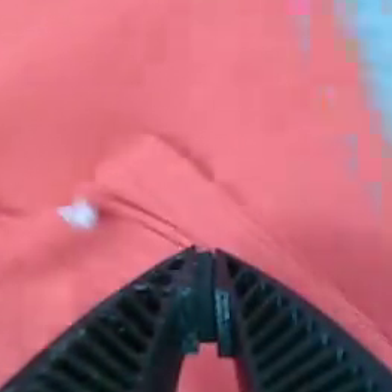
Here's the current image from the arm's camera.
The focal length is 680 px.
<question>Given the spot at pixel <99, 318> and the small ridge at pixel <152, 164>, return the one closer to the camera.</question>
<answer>The spot at pixel <99, 318></answer>
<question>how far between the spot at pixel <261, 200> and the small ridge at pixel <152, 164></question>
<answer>2.9cm</answer>
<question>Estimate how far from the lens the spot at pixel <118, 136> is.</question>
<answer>16.1cm</answer>
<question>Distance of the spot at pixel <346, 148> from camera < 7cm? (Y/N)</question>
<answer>N</answer>
